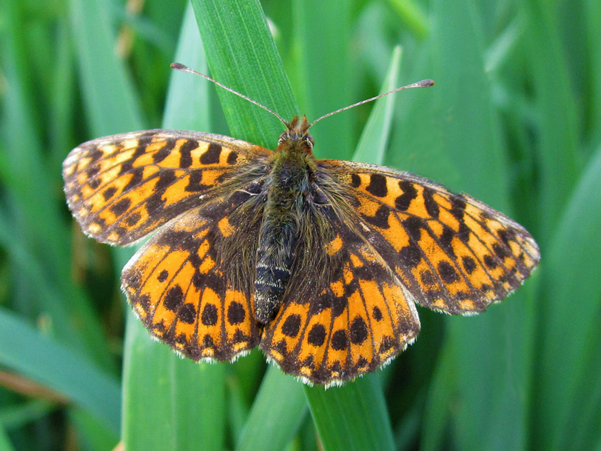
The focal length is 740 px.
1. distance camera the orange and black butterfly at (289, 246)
56 mm
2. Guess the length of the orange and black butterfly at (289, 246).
33 mm
